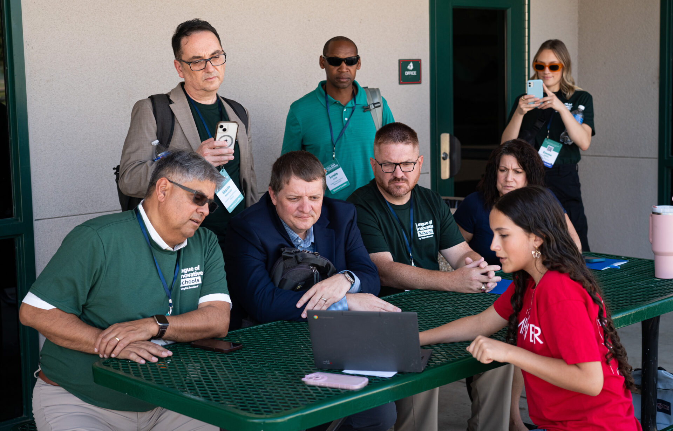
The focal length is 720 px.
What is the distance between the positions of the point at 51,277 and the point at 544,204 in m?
1.48

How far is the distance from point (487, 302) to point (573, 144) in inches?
98.9

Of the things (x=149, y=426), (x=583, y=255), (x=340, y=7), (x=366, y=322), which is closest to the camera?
(x=366, y=322)

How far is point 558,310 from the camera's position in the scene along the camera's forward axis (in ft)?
6.33

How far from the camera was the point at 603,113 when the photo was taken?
6.27 meters

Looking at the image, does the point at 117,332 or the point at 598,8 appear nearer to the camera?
the point at 117,332

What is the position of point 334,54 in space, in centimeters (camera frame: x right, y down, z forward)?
(-1, -88, 393)

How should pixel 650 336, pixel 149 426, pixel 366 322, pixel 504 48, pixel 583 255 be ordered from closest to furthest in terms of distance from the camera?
pixel 366 322
pixel 149 426
pixel 650 336
pixel 583 255
pixel 504 48

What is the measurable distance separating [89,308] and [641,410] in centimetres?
217

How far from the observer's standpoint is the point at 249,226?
8.91ft

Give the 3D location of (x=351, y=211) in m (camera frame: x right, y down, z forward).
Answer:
(0.06, -0.02, 3.02)

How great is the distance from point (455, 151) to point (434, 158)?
169 millimetres

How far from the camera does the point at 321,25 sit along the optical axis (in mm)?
4711

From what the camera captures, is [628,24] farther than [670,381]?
Yes

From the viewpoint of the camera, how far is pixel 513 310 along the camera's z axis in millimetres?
2211

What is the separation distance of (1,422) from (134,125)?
69.1 inches

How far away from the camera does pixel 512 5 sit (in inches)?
229

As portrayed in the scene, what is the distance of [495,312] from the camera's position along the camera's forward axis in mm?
2271

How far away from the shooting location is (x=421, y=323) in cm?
236

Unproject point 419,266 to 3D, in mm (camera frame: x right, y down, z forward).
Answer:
(376, 230, 3273)

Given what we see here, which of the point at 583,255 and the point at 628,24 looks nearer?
the point at 583,255

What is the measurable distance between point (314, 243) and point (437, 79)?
2.95m

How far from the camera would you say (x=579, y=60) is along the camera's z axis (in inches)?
252
